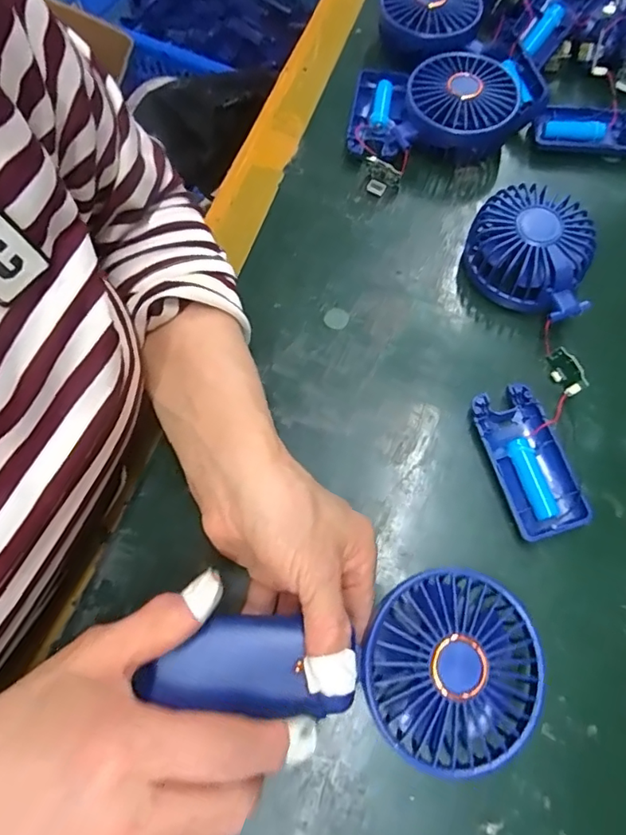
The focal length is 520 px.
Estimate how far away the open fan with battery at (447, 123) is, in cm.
40.6
